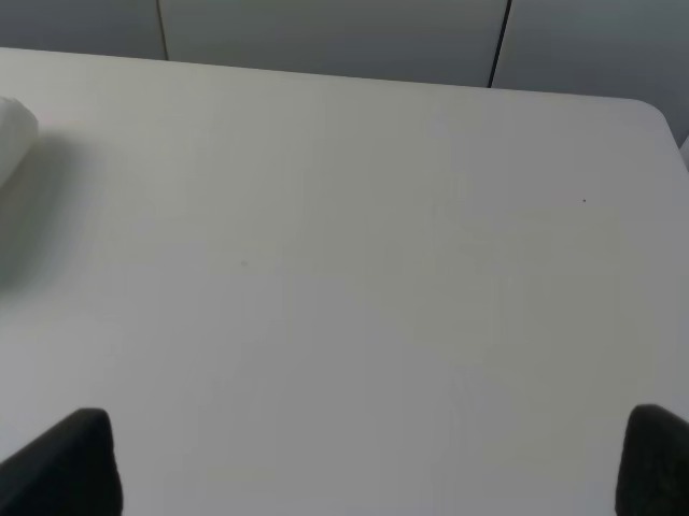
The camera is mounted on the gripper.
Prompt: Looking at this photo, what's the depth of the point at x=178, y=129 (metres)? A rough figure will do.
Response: 0.57 m.

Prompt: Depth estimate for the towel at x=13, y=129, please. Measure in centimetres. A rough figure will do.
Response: 51 cm.

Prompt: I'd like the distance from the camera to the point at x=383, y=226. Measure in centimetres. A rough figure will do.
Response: 51 cm.

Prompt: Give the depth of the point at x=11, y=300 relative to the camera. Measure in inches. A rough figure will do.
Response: 17 in.

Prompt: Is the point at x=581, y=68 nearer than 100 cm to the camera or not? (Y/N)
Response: Y.

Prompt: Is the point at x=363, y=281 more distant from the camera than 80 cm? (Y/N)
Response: N.

